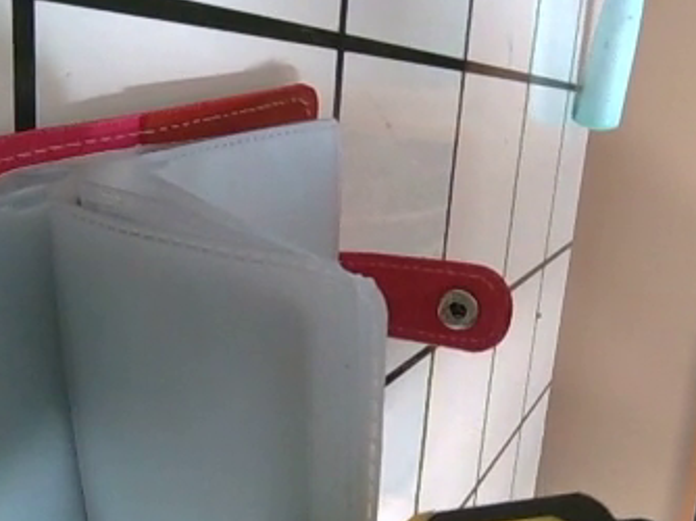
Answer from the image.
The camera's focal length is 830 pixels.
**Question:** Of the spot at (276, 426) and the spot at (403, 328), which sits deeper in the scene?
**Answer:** the spot at (403, 328)

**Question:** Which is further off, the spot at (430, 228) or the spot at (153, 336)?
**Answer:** the spot at (430, 228)

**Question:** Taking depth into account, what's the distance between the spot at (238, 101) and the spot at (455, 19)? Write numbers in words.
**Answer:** thirteen centimetres

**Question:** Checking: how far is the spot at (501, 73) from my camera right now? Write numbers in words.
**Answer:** thirty-three centimetres

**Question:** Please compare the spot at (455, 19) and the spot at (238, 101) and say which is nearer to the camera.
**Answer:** the spot at (238, 101)

